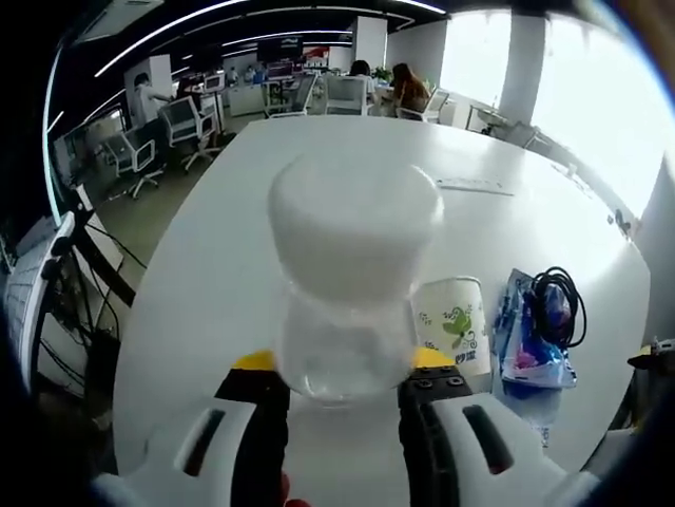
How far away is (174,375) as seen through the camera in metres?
0.141

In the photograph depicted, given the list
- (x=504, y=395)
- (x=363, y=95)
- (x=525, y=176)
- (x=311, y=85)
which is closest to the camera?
(x=504, y=395)

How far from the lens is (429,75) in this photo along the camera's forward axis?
3.178m

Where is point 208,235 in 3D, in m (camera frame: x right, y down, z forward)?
(-0.193, -0.024, 0.274)

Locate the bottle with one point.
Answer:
(348, 286)

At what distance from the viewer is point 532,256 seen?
27.1 centimetres

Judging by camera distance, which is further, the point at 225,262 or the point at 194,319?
the point at 225,262

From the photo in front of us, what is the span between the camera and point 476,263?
256mm

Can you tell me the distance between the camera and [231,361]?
0.163 meters

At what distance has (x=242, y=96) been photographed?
141.83 inches

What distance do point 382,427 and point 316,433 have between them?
0.051 meters

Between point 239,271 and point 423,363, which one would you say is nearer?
point 423,363

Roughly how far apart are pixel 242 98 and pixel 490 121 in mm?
4734

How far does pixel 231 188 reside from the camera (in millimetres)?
359

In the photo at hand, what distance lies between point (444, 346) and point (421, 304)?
39 mm

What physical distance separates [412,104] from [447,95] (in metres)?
0.488

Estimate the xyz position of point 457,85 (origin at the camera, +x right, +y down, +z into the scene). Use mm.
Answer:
(1964, -2895, 2674)

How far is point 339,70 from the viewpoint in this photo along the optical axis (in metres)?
4.166
